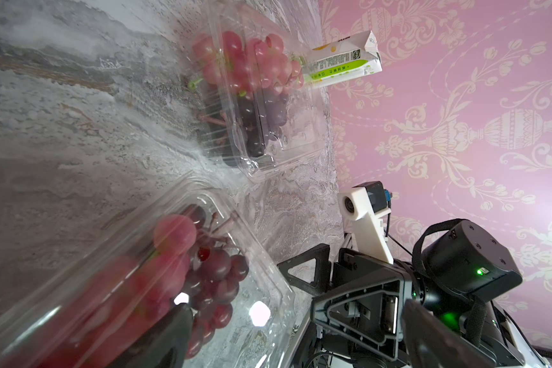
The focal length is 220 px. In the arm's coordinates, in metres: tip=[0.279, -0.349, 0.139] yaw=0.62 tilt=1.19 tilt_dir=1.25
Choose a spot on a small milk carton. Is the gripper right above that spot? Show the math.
Small milk carton: pixel (345, 63)
Going straight down, the gripper lands at: (135, 275)
Error right in the image ≈ 0.211 m
Error up in the image ≈ 0.247 m
Image right, in the arm's axes = (cos(yaw), sin(yaw)) = (cos(0.62), sin(0.62)) = (0.814, 0.581)
Image up, in the arm's axes = (-sin(yaw), cos(yaw)) = (-0.581, 0.814)
Move = error right × image right + error up × image up = 0.211 × (0.814, 0.581) + 0.247 × (-0.581, 0.814) = (0.028, 0.324) m
New position = tip + move = (0.279, -0.349) + (0.028, 0.324) = (0.307, -0.025) m
Length of the move = √(0.028² + 0.324²) = 0.325 m
Lined up (within 0.02 m)? 0.325 ≥ 0.02, so no
